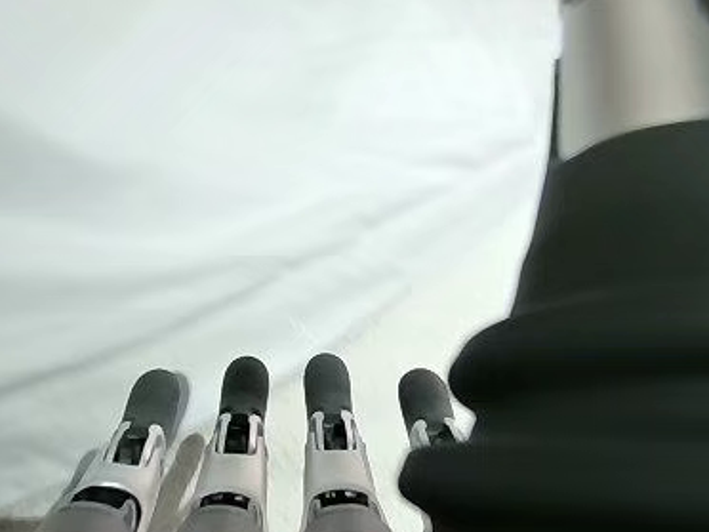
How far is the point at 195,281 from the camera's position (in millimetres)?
298

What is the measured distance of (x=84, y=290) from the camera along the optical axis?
0.919 feet

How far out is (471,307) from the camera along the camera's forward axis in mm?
374

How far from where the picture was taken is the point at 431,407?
125 millimetres

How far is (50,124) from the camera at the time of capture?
30.9 cm

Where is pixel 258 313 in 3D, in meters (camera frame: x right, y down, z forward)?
(-0.050, 0.025, 0.303)

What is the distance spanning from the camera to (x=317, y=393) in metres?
0.14

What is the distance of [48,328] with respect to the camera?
27.2 centimetres

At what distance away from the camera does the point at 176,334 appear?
28.6 cm

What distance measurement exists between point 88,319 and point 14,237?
0.190 feet

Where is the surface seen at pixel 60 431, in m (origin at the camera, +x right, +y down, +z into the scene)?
(-0.139, 0.079, 0.267)

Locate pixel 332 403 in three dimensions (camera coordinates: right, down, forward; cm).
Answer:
(-0.5, 3.1, 13.4)

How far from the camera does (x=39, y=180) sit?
0.29 m
